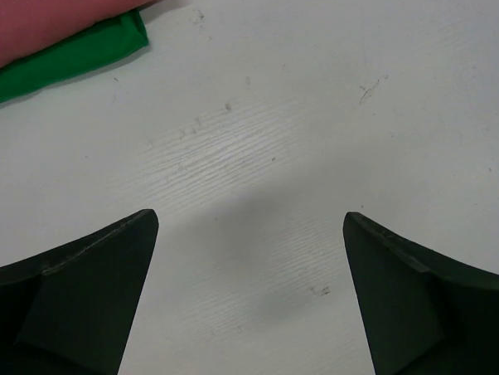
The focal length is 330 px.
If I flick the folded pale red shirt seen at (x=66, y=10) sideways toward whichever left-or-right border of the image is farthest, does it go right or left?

Right.

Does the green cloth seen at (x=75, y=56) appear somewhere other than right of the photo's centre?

Yes.

